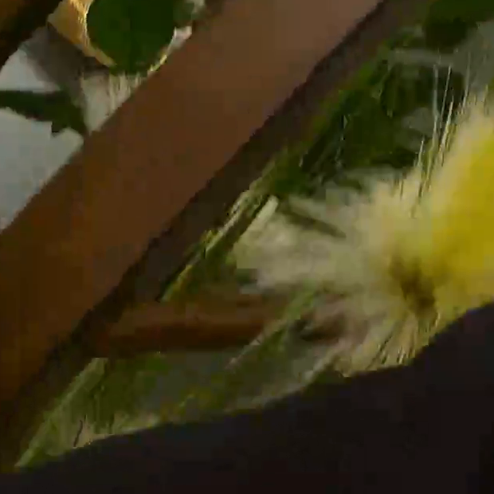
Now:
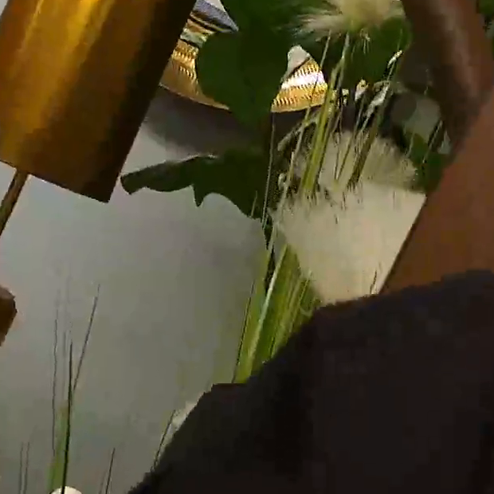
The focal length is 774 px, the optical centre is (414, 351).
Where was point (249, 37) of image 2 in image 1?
[141, 1]
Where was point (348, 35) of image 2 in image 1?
hidden
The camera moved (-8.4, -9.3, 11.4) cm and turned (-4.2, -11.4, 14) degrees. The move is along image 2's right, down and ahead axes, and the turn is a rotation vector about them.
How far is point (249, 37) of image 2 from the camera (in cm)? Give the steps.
Match in image 1: (141, 1)
Lens distortion: too large to triangulate
Depth ≈ 107.4 cm
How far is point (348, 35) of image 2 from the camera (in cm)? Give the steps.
Match in image 1: hidden, so can't triangulate
Depth ≈ 84.8 cm
